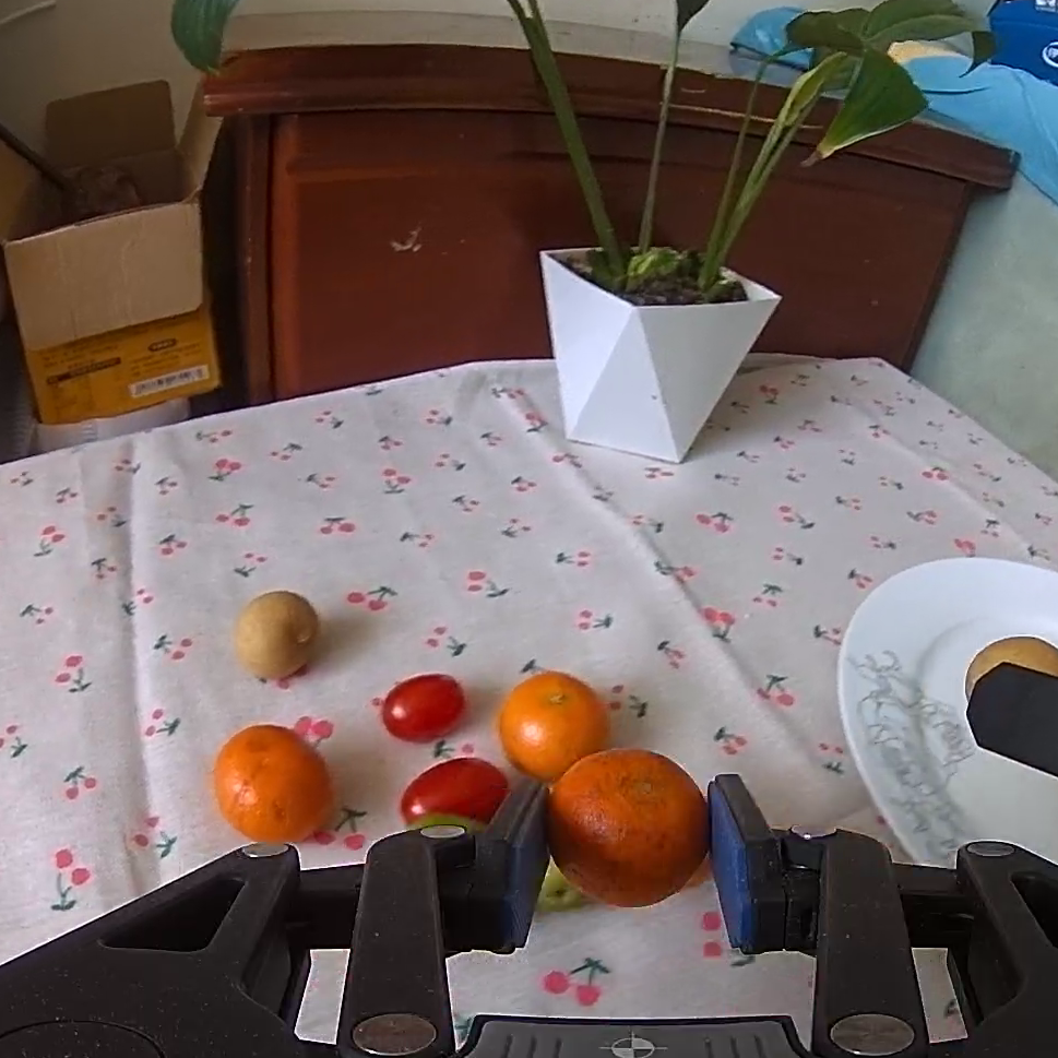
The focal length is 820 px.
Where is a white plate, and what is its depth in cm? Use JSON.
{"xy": [946, 794], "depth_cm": 25.1}
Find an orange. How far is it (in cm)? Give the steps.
Pixel: (623, 813)
Opposite edges: (627, 749), (627, 906)
Size in the image = 906 − 749 = 157 px
Real size ≈ 2.8 cm
Distance from the camera = focal length × real size ÷ size in the image = 820 × 2.8 ÷ 157 = 14.6 cm
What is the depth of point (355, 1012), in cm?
6.3
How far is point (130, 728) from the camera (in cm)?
21.3
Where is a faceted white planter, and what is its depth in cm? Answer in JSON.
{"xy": [642, 370], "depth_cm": 34.6}
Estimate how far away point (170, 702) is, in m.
0.23
